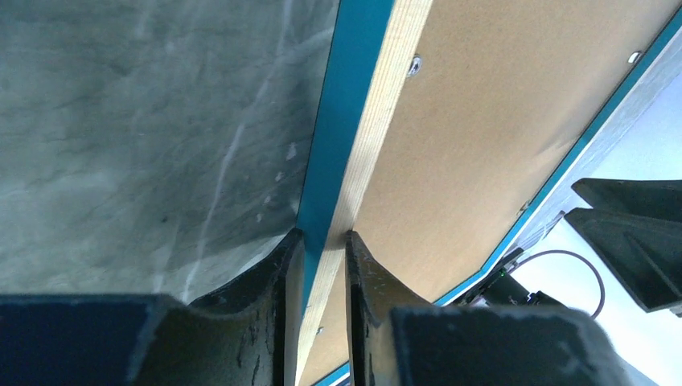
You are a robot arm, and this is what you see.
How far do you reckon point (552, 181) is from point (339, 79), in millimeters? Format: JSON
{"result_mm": 366}
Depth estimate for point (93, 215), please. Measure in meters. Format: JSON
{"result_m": 0.092}
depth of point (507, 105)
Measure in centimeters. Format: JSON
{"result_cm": 19.5}
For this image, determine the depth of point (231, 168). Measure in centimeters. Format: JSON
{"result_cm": 11.1}
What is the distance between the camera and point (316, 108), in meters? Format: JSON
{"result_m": 0.118}
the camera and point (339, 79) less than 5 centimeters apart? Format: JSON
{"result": false}
